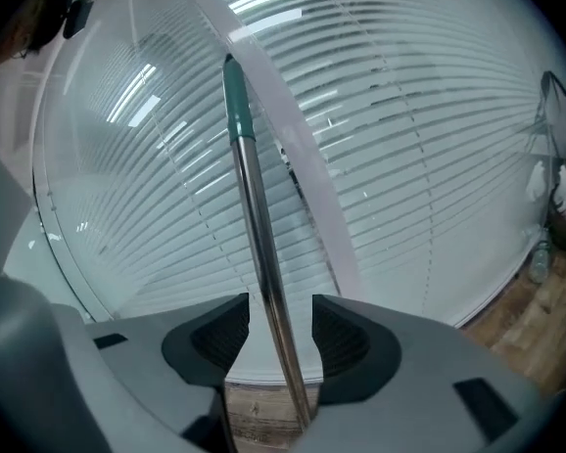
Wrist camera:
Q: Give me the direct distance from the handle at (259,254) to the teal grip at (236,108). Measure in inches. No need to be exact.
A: About 5 inches
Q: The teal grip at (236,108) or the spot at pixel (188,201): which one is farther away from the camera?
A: The spot at pixel (188,201)
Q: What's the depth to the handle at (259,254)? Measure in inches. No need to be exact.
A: About 5 inches
